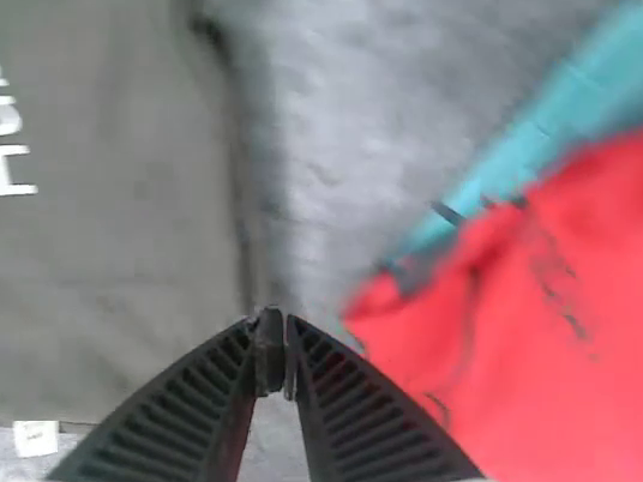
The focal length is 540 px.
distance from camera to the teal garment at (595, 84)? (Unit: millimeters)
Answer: 177 millimeters.
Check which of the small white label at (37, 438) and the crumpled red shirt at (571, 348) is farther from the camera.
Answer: The small white label.
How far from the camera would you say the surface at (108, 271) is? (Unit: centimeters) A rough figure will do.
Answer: 21 centimeters.
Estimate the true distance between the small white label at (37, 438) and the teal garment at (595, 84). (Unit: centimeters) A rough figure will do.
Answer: 27 centimeters.
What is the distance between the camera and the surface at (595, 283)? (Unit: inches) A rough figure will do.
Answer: 7 inches.
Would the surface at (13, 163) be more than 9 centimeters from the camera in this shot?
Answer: Yes.
